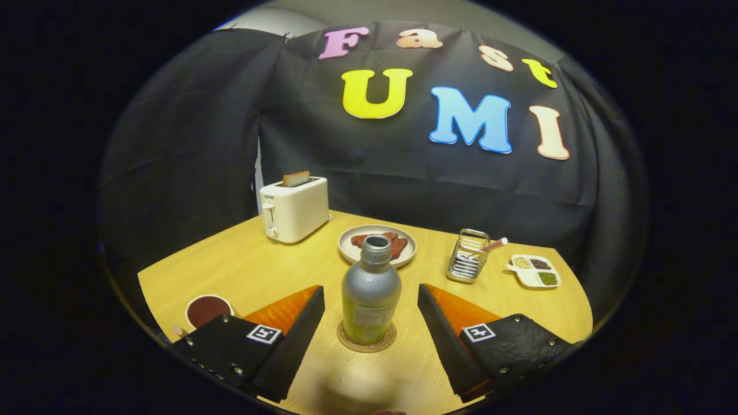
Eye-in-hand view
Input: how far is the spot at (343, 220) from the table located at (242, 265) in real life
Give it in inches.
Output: 14.7
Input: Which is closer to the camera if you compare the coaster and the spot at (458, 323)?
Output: spot at (458, 323)
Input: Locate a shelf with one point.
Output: Not found
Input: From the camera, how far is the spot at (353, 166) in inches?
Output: 29.7
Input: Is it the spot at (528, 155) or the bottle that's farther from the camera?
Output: spot at (528, 155)
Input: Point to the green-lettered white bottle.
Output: No green-lettered white bottle visible
